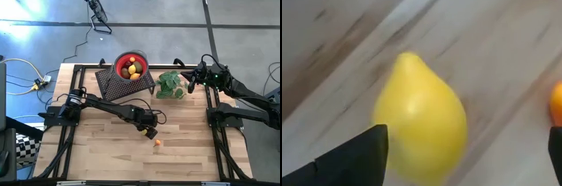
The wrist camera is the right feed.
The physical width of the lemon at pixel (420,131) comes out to 4.6 cm.
